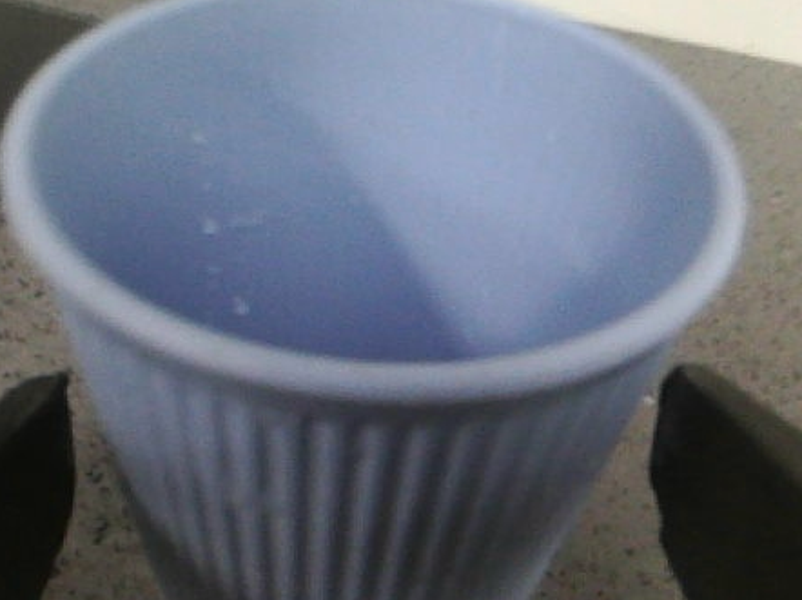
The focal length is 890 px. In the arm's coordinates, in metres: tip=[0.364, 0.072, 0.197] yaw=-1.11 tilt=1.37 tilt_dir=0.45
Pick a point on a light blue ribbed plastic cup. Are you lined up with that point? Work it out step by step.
Light blue ribbed plastic cup: at (369, 305)
Where the gripper would land if it went straight down: below the picture
Error right in the picture ≈ -0.001 m
Error up in the picture ≈ 0.032 m
Picture right, in the arm's axes = (cos(yaw), sin(yaw)) = (cos(-1.11), sin(-1.11)) = (0.445, -0.896)
Picture up, in the arm's axes = (-sin(yaw), cos(yaw)) = (0.896, 0.445)
Move = error right · picture right + error up · picture up = -0.001 · (0.445, -0.896) + 0.032 · (0.896, 0.445) = (0.028, 0.015) m
Target = tip + move = (0.364, 0.072) + (0.028, 0.015) = (0.392, 0.087) m
Distance to move = √(0.028² + 0.015²) = 0.032 m
Lined up (within 0.02 m)? 0.032 ≥ 0.02, so no
